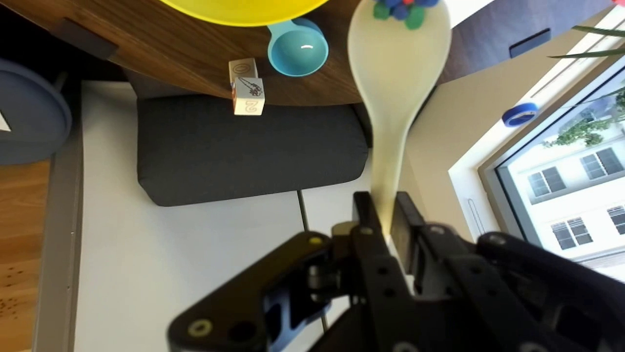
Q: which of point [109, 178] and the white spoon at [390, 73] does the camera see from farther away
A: Point [109, 178].
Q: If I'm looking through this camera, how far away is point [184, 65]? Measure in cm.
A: 40.4 cm.
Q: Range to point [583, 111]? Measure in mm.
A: 1124 mm.
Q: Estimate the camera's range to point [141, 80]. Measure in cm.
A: 139.9 cm.
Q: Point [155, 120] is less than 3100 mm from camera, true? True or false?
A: True.
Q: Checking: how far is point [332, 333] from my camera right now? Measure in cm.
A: 8.4 cm.
